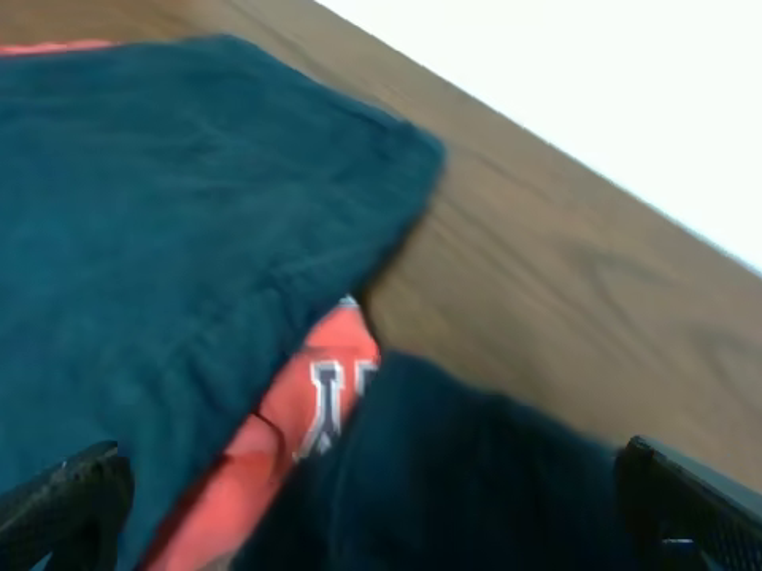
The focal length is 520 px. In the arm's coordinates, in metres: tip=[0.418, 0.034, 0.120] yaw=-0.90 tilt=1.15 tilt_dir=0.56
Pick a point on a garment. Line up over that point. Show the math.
Garment: at (137, 199)
Going straight down, the gripper lands: below the picture
Error right in the picture ≈ -0.091 m
Error up in the picture ≈ 0.141 m
Picture right, in the arm's axes = (cos(yaw), sin(yaw)) = (cos(-0.90), sin(-0.90)) = (0.622, -0.783)
Picture up, in the arm's axes = (-sin(yaw), cos(yaw)) = (0.783, 0.622)
Move = error right · picture right + error up · picture up = -0.091 · (0.622, -0.783) + 0.141 · (0.783, 0.622) = (0.054, 0.159) m
Goal = tip + move = (0.418, 0.034) + (0.054, 0.159) = (0.472, 0.193) m
Distance to move = √(0.054² + 0.159²) = 0.168 m
Already lined up (within 0.02 m)? 0.168 ≥ 0.02, so no
